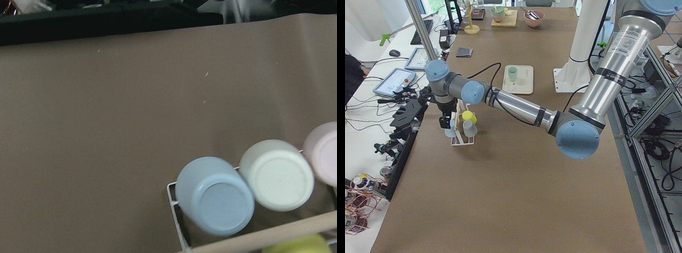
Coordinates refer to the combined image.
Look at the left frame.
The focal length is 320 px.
**Question:** Depth of the pale mint-cream cup near [277, 175] from the viewer?
**Answer:** approximately 29.0 cm

**Question:** Edge to edge, how wide is the pale mint-cream cup near [277, 175]?
**Answer:** approximately 5.8 cm

